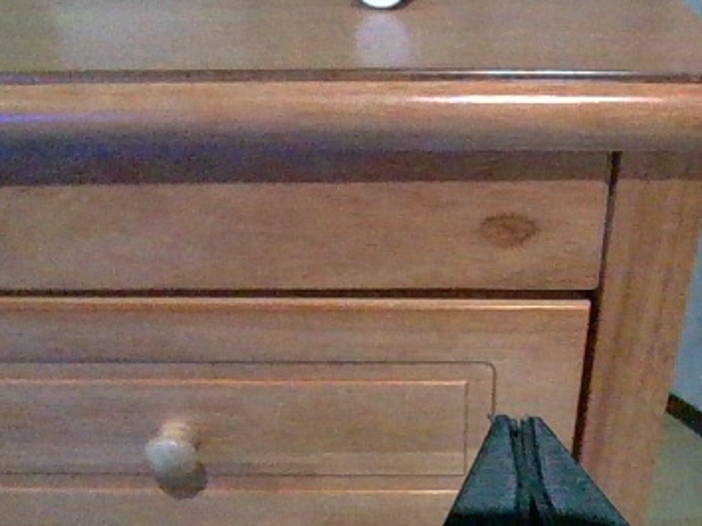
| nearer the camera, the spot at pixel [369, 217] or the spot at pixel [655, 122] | The spot at pixel [655, 122] |
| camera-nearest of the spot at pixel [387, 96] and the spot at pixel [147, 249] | The spot at pixel [387, 96] |
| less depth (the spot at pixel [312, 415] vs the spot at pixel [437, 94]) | The spot at pixel [437, 94] |
